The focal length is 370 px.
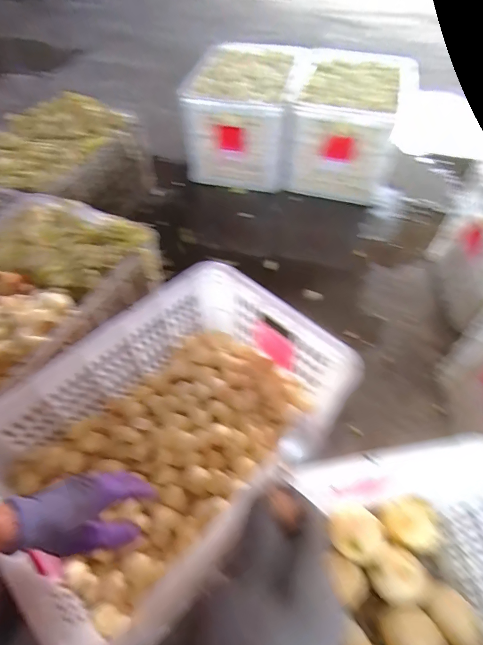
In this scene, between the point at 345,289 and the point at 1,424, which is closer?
the point at 1,424

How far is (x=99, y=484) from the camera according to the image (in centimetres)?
42.8

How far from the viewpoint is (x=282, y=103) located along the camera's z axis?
115.4 cm

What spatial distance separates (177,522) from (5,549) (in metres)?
0.269

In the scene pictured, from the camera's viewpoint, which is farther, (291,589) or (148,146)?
(148,146)

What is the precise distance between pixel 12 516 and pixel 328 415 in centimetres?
46.8

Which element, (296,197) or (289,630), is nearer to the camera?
(289,630)

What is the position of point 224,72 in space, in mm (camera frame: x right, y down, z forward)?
(-58, -871, 1283)

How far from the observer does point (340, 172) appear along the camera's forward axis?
1.243 metres

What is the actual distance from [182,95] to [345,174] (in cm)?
59.9

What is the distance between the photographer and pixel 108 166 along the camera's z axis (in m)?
1.113

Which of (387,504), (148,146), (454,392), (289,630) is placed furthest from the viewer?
(148,146)

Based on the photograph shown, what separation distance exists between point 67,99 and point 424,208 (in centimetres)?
127.3

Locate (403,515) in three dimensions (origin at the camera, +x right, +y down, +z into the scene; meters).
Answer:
(0.277, 0.330, 0.629)

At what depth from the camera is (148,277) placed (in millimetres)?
833

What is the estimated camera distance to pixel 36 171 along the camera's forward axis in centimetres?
98.3

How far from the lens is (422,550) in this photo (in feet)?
2.112

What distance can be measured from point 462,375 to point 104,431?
766 mm

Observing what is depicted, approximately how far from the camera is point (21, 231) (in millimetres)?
806

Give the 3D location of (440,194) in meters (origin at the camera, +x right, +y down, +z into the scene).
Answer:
(0.708, -0.457, 1.307)

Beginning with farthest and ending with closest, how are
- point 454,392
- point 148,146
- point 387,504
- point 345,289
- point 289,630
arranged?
point 148,146, point 345,289, point 454,392, point 387,504, point 289,630

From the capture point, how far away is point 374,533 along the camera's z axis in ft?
2.040

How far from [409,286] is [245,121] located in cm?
75.2
